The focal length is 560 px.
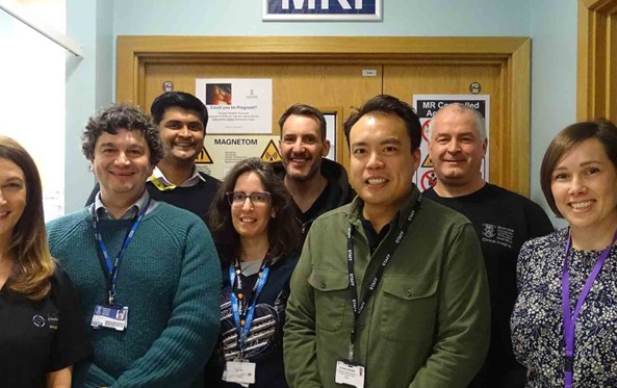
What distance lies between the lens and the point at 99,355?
1.68 meters

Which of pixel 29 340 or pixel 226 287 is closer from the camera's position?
pixel 29 340

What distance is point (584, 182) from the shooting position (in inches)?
61.1

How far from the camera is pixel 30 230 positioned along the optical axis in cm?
164

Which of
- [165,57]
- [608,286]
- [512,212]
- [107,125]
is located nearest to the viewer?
[608,286]

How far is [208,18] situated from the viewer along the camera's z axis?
305cm

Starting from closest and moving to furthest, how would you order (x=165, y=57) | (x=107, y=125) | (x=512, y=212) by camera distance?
(x=107, y=125) → (x=512, y=212) → (x=165, y=57)

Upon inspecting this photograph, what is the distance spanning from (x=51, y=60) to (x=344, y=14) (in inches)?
70.7

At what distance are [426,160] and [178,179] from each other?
55.4 inches

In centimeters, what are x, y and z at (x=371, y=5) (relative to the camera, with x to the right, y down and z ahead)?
(34, -103, 304)

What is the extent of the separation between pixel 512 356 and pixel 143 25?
8.09ft

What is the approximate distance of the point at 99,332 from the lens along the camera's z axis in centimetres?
169

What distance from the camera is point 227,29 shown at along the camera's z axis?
3.05 metres

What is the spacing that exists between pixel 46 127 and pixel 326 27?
1.79m

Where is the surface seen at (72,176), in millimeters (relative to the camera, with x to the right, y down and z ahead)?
(-1272, -95, 2956)

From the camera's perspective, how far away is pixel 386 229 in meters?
1.73

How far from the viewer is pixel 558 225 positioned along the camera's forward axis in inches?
101

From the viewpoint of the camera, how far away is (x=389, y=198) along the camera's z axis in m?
1.70

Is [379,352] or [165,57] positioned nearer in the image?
[379,352]

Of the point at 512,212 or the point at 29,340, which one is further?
the point at 512,212

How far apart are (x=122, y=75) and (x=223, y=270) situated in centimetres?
160

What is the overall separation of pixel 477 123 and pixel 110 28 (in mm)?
2041

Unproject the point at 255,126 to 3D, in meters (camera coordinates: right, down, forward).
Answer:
(-0.30, -0.38, 3.15)
